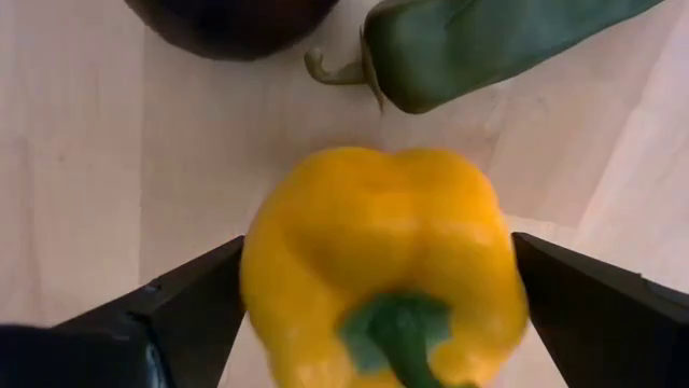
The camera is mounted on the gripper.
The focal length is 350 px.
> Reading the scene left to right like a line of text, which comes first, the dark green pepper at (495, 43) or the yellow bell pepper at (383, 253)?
the yellow bell pepper
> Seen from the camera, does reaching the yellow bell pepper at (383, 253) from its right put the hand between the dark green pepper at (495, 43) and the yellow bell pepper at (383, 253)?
yes
